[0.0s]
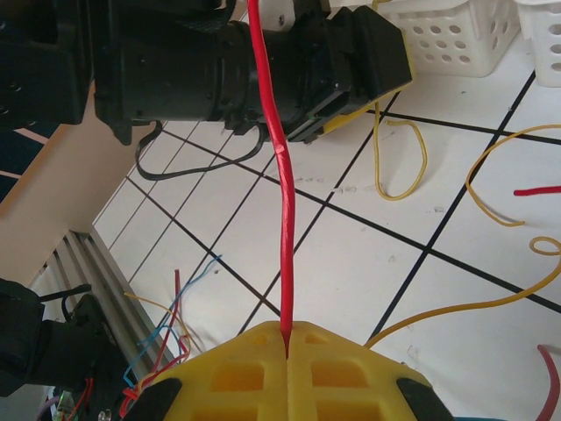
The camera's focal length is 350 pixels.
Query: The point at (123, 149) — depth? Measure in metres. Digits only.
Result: 0.638
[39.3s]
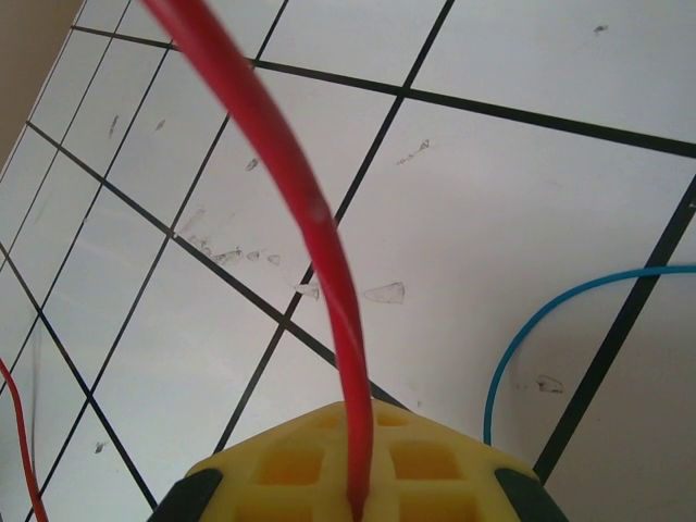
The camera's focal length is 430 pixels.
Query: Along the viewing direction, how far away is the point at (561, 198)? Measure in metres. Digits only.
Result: 0.123
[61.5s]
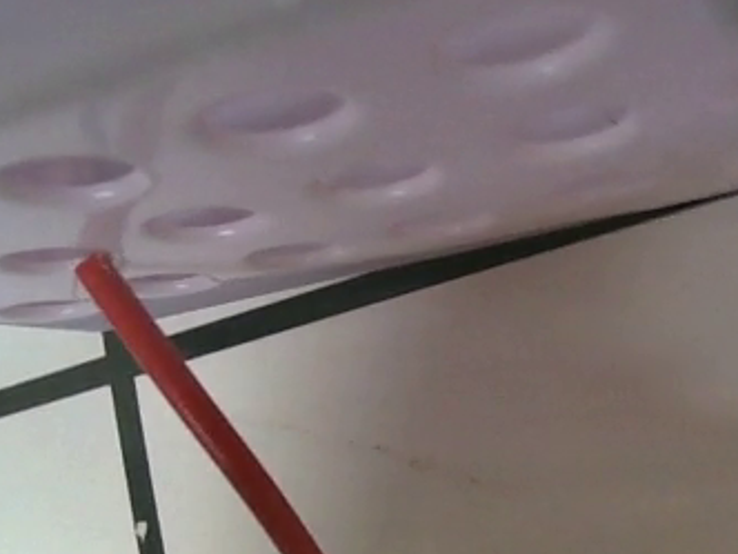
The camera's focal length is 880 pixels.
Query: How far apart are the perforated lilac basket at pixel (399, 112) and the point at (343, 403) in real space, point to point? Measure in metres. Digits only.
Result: 0.058
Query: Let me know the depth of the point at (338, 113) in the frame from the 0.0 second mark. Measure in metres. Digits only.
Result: 0.214
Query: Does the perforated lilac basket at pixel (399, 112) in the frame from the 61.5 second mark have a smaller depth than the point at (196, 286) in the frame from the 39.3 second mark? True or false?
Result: True
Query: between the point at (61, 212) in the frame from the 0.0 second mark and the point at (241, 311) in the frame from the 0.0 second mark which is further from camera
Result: point at (61, 212) in the frame from the 0.0 second mark
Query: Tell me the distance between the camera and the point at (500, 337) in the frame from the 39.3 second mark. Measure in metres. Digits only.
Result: 0.123
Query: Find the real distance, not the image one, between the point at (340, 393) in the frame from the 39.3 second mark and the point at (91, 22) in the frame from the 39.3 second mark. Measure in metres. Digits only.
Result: 0.413
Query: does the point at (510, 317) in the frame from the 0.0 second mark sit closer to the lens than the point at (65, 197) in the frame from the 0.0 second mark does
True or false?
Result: True
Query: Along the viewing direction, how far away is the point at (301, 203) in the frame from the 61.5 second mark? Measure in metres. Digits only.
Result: 0.071
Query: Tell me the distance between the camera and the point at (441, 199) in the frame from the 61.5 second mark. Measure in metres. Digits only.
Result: 0.076
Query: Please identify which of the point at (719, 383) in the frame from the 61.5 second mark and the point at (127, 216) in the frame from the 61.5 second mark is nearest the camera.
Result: point at (127, 216) in the frame from the 61.5 second mark
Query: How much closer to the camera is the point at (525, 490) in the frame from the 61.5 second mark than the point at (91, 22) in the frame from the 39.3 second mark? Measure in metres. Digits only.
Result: 0.281
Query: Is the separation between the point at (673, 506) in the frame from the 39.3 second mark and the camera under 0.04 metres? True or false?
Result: False
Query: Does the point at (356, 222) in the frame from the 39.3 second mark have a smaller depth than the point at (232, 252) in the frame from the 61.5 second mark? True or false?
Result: False
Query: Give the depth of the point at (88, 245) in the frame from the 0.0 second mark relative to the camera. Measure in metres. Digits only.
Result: 0.565
